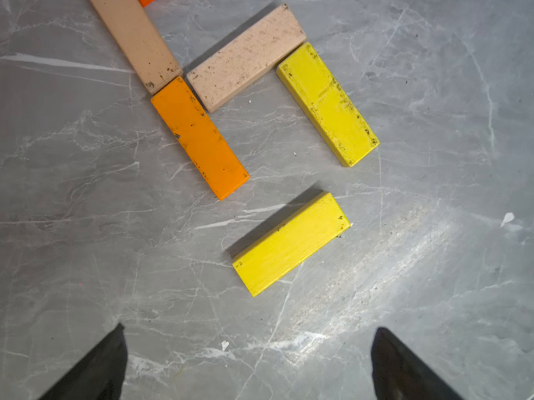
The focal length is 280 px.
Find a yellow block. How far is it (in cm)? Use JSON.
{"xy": [313, 86], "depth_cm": 20.4}
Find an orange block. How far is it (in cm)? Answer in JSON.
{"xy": [184, 115], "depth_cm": 20.3}
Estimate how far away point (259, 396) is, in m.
0.223
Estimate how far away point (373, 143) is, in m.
0.206
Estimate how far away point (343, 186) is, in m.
0.221
